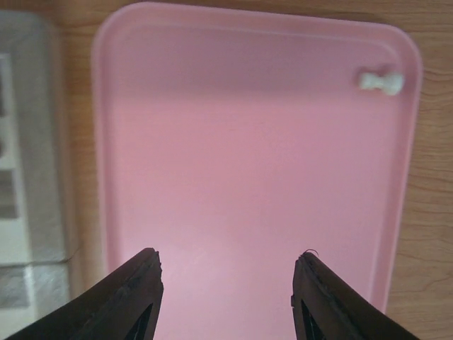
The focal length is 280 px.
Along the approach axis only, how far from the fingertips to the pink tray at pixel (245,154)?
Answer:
Roughly 112 mm
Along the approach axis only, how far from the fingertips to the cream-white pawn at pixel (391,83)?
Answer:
Roughly 132 mm
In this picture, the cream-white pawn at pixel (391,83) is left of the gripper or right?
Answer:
Right
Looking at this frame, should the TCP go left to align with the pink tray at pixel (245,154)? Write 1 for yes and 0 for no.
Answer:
0
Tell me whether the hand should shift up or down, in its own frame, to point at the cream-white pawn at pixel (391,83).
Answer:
Up
